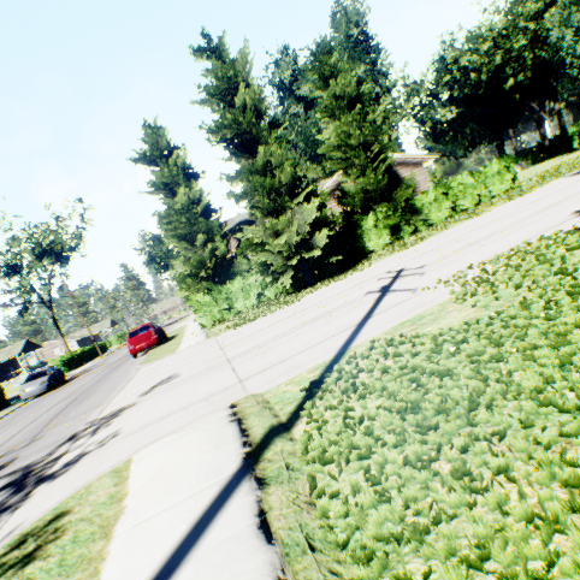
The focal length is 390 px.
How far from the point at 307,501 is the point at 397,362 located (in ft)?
7.19

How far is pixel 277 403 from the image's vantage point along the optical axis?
4.75m

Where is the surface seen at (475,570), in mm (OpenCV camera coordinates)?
(817, 1238, 1606)

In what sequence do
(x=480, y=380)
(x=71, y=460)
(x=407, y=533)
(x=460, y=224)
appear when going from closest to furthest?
(x=407, y=533) < (x=480, y=380) < (x=71, y=460) < (x=460, y=224)

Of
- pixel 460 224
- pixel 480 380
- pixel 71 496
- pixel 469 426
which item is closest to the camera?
pixel 469 426

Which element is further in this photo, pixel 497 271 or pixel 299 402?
pixel 497 271

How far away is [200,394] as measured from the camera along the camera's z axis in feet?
22.4

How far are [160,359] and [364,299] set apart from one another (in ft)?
30.0

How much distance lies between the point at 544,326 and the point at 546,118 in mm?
92423

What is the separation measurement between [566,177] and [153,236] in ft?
144

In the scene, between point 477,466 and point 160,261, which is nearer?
point 477,466

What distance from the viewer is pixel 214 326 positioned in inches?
776

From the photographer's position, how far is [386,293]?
9.01m

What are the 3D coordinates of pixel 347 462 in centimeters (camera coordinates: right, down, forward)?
(43, 130, 280)

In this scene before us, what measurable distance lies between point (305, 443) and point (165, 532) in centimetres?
132

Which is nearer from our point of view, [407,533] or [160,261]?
[407,533]

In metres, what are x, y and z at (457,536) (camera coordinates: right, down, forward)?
(0.82, 1.20, 1.79)

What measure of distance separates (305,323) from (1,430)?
14050 millimetres

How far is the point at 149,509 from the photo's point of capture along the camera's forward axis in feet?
10.4

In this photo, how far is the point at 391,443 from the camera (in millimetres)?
2778

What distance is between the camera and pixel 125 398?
948 cm

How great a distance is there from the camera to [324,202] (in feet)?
64.9

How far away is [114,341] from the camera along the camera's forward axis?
239 feet
